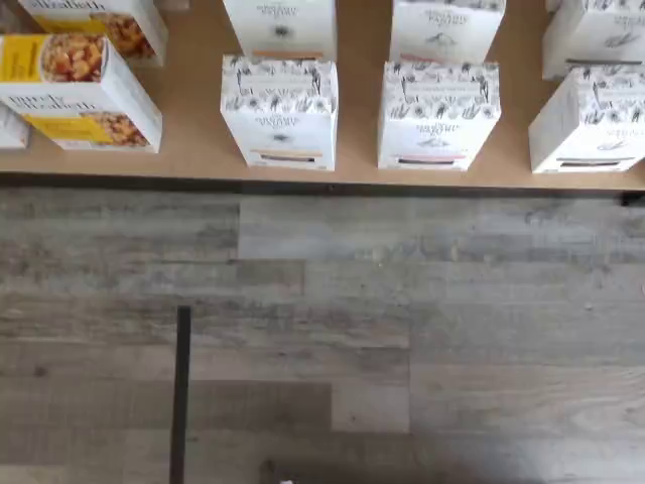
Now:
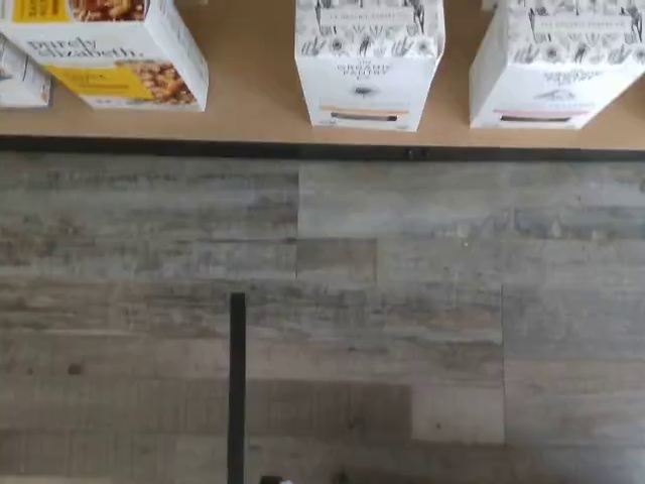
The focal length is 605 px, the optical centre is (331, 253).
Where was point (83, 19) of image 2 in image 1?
[52, 80]
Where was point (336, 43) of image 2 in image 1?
[252, 101]
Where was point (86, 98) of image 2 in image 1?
[57, 141]
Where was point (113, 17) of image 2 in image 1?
[76, 79]
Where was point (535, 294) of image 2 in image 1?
[436, 307]
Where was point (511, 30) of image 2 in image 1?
[388, 93]
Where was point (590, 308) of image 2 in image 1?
[481, 319]
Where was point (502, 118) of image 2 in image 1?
[399, 161]
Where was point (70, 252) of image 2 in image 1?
[40, 272]
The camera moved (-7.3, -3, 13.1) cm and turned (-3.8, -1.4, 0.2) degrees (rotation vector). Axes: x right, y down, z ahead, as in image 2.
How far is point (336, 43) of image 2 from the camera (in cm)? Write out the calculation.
Same point in image 1: (252, 101)
Lens distortion: small
Without the rotation = (252, 101) rotated by (3.8, 1.4, -0.2) degrees = (265, 58)
Shift in x = 265 - 336 = -71 px
Pixels from centre = 265 - 331 = -66 px
Depth = (focal length · move right - pixels from centre · move ahead) / shift = (605 · (-7.3) - (-66) · 13.1) / (-71) = (-4416.5 - (-864.6)) / (-71) = -3551.9 / (-71) = 50.0 cm
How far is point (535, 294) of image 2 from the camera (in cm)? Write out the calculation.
Same point in image 1: (436, 307)
Lens distortion: small
Without the rotation = (436, 307) rotated by (3.8, 1.4, -0.2) degrees = (451, 266)
Shift in x = 451 - 535 = -84 px
Pixels from centre = 451 - 331 = 120 px
Depth = (focal length · move right - pixels from centre · move ahead) / shift = (605 · (-7.3) - 120 · 13.1) / (-84) = (-4416.5 - 1572) / (-84) = -5988.5 / (-84) = 71.3 cm
